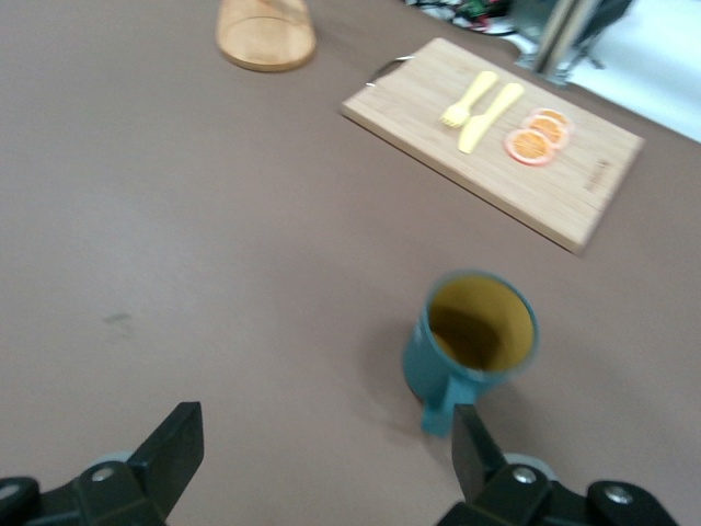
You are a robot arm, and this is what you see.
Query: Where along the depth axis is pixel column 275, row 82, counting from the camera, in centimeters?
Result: Estimated at 57.1 cm.
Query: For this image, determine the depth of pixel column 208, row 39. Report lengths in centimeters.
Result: Somewhere near 60.9 cm.
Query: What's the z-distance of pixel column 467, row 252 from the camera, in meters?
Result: That's 0.449 m.
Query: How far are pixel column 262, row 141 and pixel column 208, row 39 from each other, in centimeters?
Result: Looks like 23.0 cm.
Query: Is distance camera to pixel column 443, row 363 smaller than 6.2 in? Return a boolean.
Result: false
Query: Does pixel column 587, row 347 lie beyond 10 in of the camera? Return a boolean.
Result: true
